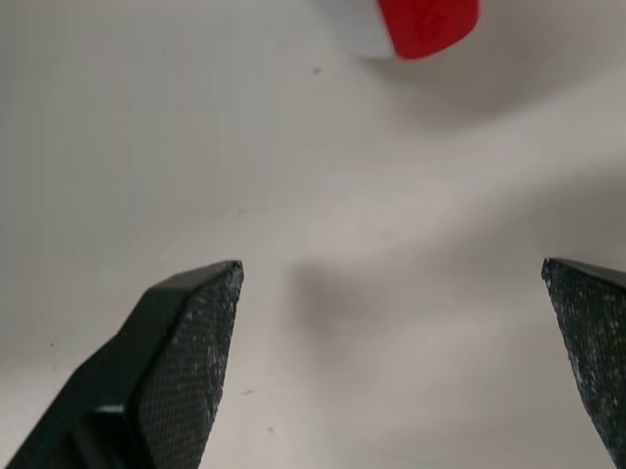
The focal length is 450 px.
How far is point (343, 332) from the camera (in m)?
0.12
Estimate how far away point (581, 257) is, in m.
0.10
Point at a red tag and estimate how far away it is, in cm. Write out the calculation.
Location: (430, 1)
Edges: (382, 11), (478, 11)
Span in the image = 478 - 382 = 96 px
Actual span ~ 1.8 cm
Distance from the camera = focal length * actual span / span in the image = 450 * 1.8 / 96 = 8.4 cm
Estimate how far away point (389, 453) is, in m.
0.12
